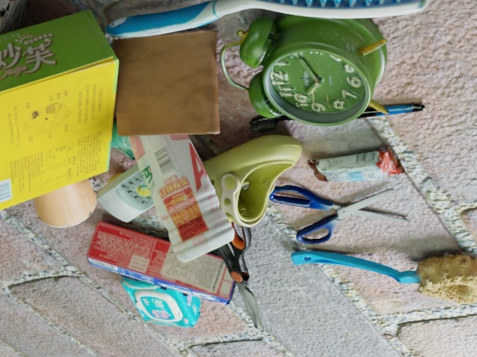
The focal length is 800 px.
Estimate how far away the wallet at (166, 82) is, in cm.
79.4
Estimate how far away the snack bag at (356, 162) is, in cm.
87.2
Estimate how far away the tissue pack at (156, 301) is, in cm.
119.5
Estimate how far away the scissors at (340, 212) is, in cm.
96.0
